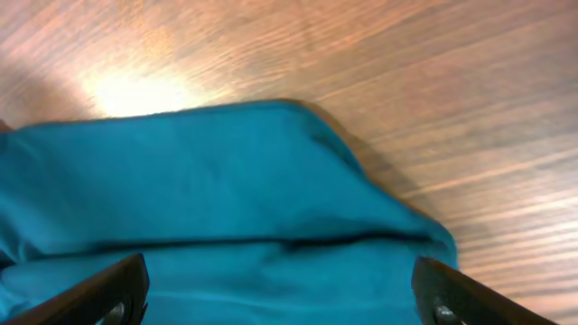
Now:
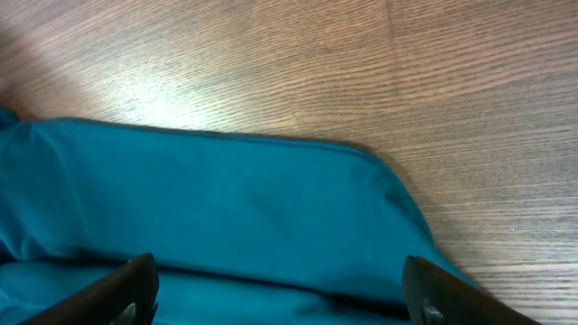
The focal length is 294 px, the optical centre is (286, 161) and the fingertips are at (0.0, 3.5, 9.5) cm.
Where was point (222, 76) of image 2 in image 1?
[164, 60]
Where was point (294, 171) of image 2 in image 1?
[239, 135]
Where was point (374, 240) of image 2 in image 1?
[316, 183]
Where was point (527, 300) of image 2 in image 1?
[455, 213]
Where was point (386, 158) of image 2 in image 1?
[313, 107]
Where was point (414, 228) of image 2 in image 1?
[346, 165]
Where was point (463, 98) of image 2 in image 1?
[366, 42]
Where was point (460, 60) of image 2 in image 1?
[357, 9]
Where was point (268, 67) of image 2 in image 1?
[200, 44]
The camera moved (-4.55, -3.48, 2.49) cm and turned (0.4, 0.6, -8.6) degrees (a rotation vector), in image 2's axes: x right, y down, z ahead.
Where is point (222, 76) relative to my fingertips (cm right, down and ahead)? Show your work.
In image 1: (164, 60)
Lens distortion: small
With the camera's turn undone = (164, 60) rotated by (-0.4, -0.6, 8.6) degrees = (177, 45)
Shift in x = 177 - 222 = -45 px
Pixels from centre = 177 - 286 = -109 px
Depth = (focal length * move right - pixels from centre * move ahead) / shift = (294 * (-4.55) - (-109) * 2.49) / (-45) = (-1337.7 - (-271.41)) / (-45) = -1066.29 / (-45) = 23.7 cm
Right of the camera = (x - centre x) * depth / focal length = (222 - 286) * 23.7 / 294 = -5.2 cm
Down from the camera = (y - centre y) * depth / focal length = (76 - 161) * 23.7 / 294 = -6.9 cm
Offset = (right, down, depth) - fingertips = (-5.2, -6.9, 23.7) - (0.0, 3.5, 9.5) = (-5.2, -10.4, 14.2) cm
Between the fingers? no
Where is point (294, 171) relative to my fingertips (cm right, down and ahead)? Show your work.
In image 1: (239, 135)
Lens distortion: small
With the camera's turn undone = (239, 135) rotated by (-0.4, -0.6, 8.6) degrees = (240, 130)
Shift in x = 240 - 294 = -54 px
Pixels from centre = 240 - 286 = -46 px
Depth = (focal length * move right - pixels from centre * move ahead) / shift = (294 * (-4.55) - (-46) * 2.49) / (-54) = (-1337.7 - (-114.54)) / (-54) = -1223.16 / (-54) = 22.7 cm
Right of the camera = (x - centre x) * depth / focal length = (294 - 286) * 22.7 / 294 = 0.6 cm
Down from the camera = (y - centre y) * depth / focal length = (171 - 161) * 22.7 / 294 = 0.8 cm
Offset = (right, down, depth) - fingertips = (0.6, 0.8, 22.7) - (0.0, 3.5, 9.5) = (0.6, -2.7, 13.2) cm
Between the fingers? no
